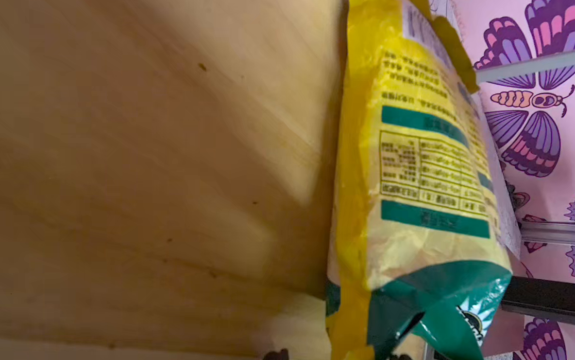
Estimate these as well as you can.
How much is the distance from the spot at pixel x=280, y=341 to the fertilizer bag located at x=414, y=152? Roughly 7.0 centimeters
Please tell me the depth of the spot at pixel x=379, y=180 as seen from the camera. Roughly 9.7 centimeters
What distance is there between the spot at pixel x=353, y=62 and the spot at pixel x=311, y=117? Roughly 2.5 centimeters
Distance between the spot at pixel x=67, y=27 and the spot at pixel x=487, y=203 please Roughly 12.7 centimeters
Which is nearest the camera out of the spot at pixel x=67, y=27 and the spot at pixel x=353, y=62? The spot at pixel x=67, y=27
